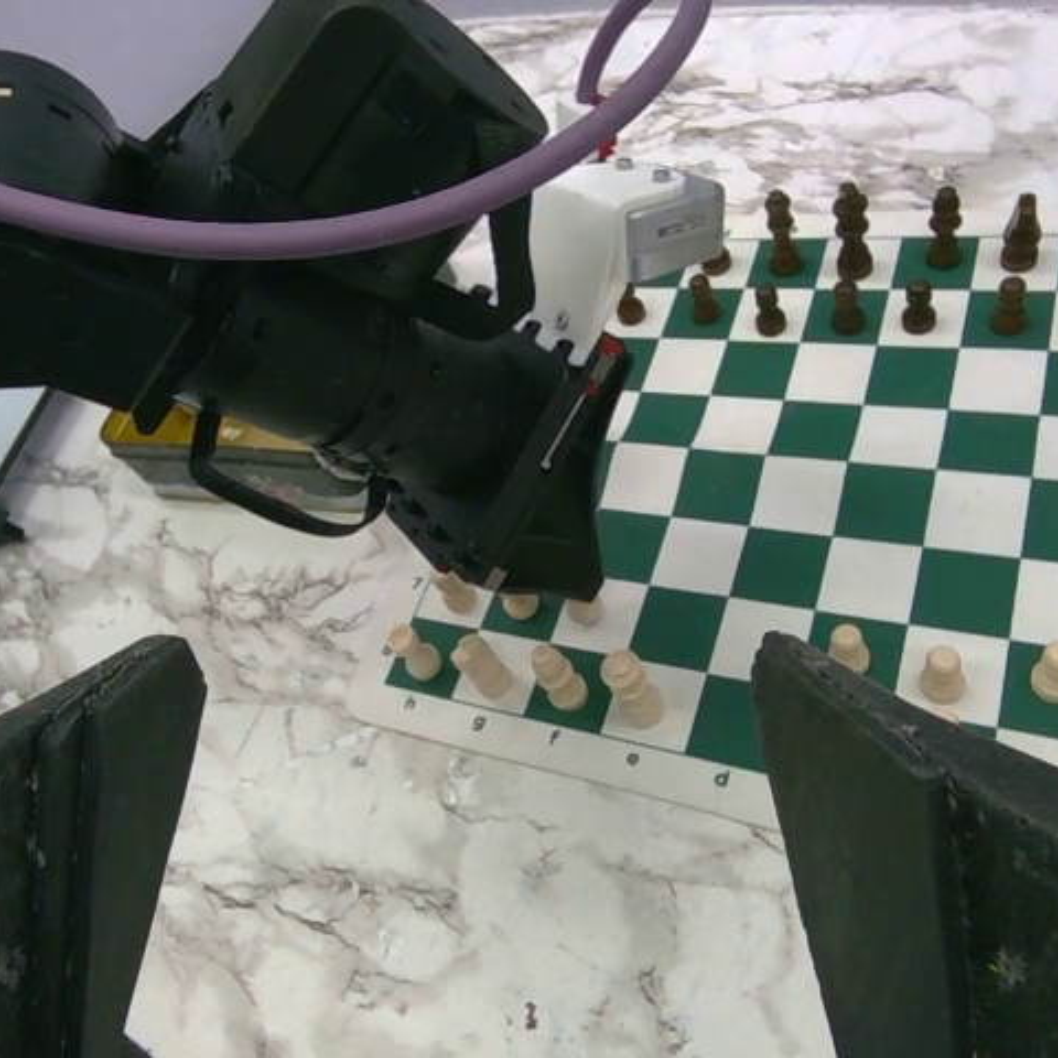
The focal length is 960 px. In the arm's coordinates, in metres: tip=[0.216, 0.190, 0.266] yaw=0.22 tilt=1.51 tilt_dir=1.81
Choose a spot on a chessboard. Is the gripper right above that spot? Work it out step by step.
Chessboard: pixel (893, 490)
Where the gripper would land: (729, 983)
Offset right in the picture: about 0.101 m
Offset up in the picture: about 0.192 m
Picture right, in the arm's axes = (cos(yaw), sin(yaw)) = (cos(0.22), sin(0.22)) = (0.976, 0.218)
Picture up, in the arm's axes = (-sin(yaw), cos(yaw)) = (-0.218, 0.976)
Move = offset right * picture right + offset up * picture up = 0.101 * (0.976, 0.218) + 0.192 * (-0.218, 0.976) = (0.057, 0.209) m
Target = tip + move = (0.216, 0.190) + (0.057, 0.209) = (0.273, 0.399) m
Length of the move = sqrt(0.057^2 + 0.209^2) = 0.217 m
Lined up (within 0.02 m)? 0.217 >= 0.02, so no
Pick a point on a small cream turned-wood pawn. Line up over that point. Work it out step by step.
Small cream turned-wood pawn: pixel (419, 651)
Where the gripper would land: (729, 983)
Offset right in the picture: about -0.119 m
Offset up in the picture: about 0.150 m
Picture right, in the arm's axes = (cos(yaw), sin(yaw)) = (cos(0.22), sin(0.22)) = (0.976, 0.218)
Picture up, in the arm's axes = (-sin(yaw), cos(yaw)) = (-0.218, 0.976)
Move = offset right * picture right + offset up * picture up = -0.119 * (0.976, 0.218) + 0.150 * (-0.218, 0.976) = (-0.149, 0.120) m
Target = tip + move = (0.216, 0.190) + (-0.149, 0.120) = (0.067, 0.310) m
Length of the move = sqrt((-0.149)^2 + 0.120^2) = 0.191 m
Lined up before moving (within 0.02 m)? 0.191 >= 0.02, so no
